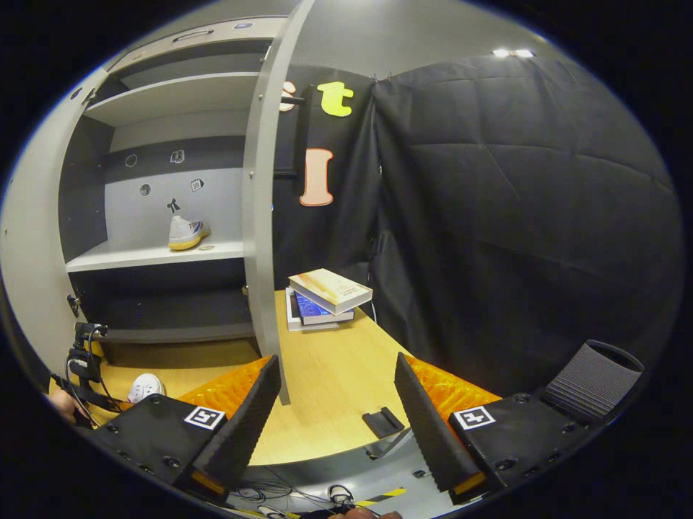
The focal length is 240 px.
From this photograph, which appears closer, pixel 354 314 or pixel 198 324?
pixel 198 324

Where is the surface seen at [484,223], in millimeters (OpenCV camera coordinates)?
(443, -132, 635)

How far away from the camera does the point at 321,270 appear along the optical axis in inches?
34.50

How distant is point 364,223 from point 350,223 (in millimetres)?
67

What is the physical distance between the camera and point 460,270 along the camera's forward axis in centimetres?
74.6

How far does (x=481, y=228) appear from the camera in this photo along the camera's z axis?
64.8cm

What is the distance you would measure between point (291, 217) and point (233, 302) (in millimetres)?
507

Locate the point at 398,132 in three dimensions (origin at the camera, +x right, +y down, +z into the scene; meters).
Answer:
(0.226, -0.620, 0.836)

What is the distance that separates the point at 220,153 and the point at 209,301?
1.598 ft

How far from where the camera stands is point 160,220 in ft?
1.677

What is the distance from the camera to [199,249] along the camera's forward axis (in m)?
0.397

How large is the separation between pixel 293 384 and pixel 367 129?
1.191m

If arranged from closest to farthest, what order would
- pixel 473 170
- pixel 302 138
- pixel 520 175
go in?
pixel 520 175 → pixel 473 170 → pixel 302 138

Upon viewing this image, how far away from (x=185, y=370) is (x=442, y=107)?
124.1 cm

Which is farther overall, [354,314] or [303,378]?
[354,314]

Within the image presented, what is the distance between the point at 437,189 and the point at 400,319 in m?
0.657

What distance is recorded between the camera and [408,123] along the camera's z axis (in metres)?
0.777

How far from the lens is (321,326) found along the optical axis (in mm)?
704

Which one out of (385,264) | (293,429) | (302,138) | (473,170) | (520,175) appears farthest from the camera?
(385,264)

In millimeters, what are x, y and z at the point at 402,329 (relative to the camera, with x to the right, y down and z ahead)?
(262, 369, 1000)

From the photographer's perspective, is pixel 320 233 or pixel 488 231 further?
pixel 320 233

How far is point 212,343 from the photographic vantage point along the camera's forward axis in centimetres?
51.3

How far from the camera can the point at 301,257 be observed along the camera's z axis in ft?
3.260
